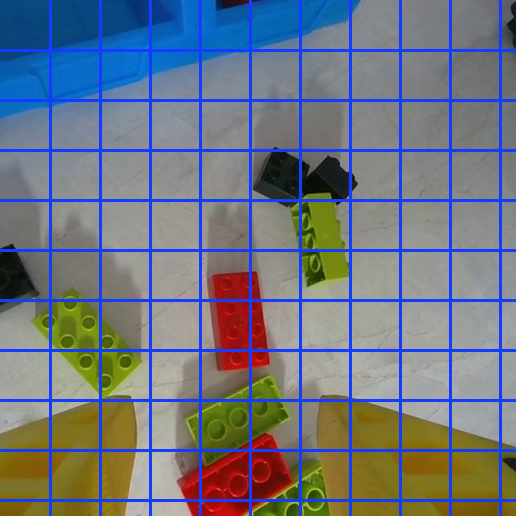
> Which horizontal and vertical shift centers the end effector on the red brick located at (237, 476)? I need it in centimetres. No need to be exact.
1 cm to the right, 16 cm down
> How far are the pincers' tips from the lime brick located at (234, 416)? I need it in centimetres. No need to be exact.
19 cm
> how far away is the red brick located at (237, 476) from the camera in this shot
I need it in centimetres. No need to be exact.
25 cm
